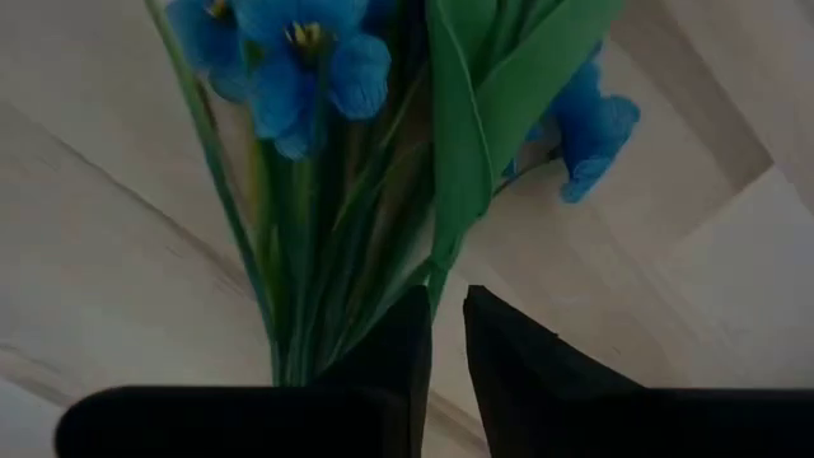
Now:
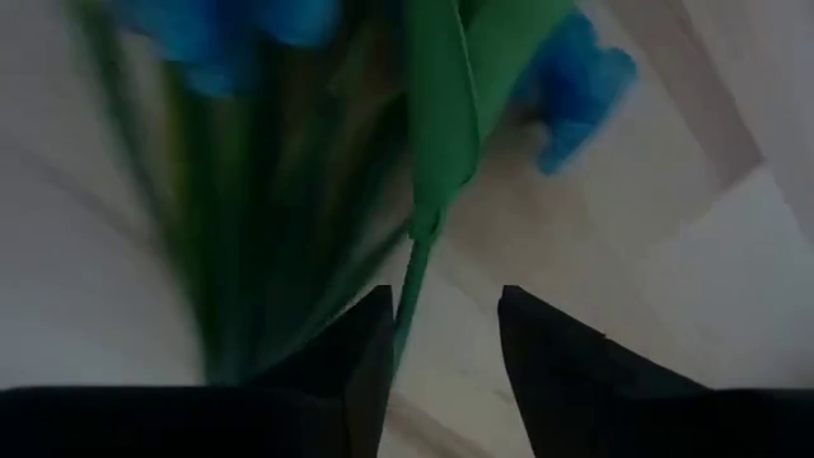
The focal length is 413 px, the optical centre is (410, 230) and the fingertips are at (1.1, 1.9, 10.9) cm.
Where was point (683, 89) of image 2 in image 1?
[692, 110]
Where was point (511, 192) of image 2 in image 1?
[538, 219]
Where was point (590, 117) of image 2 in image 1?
[605, 153]
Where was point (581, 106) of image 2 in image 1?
[595, 145]
